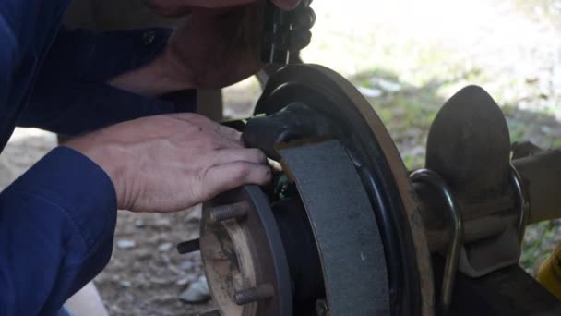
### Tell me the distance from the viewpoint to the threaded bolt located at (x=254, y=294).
37.2 inches from the camera.

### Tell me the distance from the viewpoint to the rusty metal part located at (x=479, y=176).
39.2 inches from the camera.

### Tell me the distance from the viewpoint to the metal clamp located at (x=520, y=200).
40.1 inches from the camera.

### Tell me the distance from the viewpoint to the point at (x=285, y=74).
41.9 inches from the camera.

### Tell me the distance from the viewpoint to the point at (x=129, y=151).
39.5 inches from the camera.

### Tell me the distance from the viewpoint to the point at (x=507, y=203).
40.1 inches from the camera.

